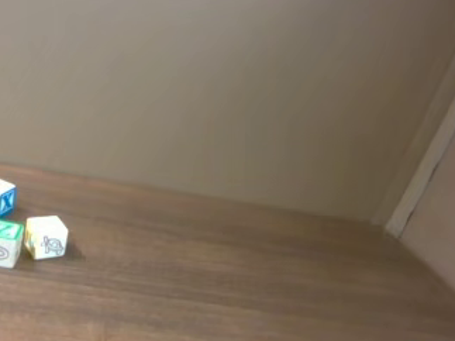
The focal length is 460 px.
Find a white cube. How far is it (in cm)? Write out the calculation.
Pixel: (47, 231)
Edges: (46, 217), (46, 258)
Size in the image = 258 - 217 = 41 px
True size ~ 3.9 cm
Distance from the camera = focal length * true size / size in the image = 460 * 3.9 / 41 = 43.8 cm
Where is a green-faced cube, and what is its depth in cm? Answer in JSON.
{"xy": [3, 233], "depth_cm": 40.3}
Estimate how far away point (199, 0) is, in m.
0.557
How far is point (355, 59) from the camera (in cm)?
62.2
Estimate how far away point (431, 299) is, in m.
0.563
